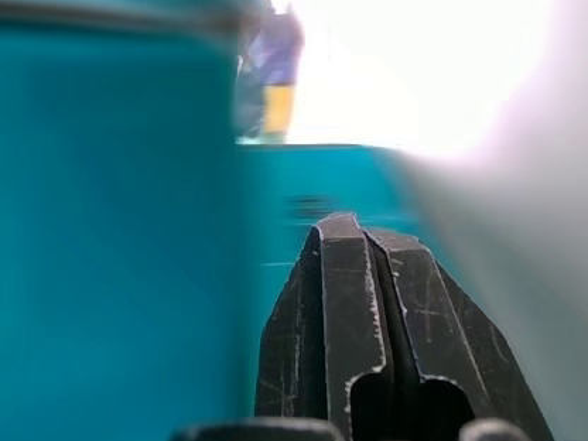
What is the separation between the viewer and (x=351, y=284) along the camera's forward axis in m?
0.072

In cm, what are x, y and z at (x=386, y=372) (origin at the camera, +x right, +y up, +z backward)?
(1.1, -1.8, -6.5)

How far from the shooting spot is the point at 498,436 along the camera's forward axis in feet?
0.201

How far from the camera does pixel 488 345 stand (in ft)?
0.217

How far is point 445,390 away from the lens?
63 mm

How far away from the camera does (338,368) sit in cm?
6.3

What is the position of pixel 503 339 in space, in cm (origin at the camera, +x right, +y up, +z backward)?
(2.6, -1.5, -6.8)

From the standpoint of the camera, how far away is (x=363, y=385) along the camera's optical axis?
63 millimetres

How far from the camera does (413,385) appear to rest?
0.065 meters

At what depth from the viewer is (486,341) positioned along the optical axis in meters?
0.067

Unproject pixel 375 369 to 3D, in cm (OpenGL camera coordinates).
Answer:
(0.9, -1.7, -6.4)

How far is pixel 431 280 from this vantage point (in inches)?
2.90
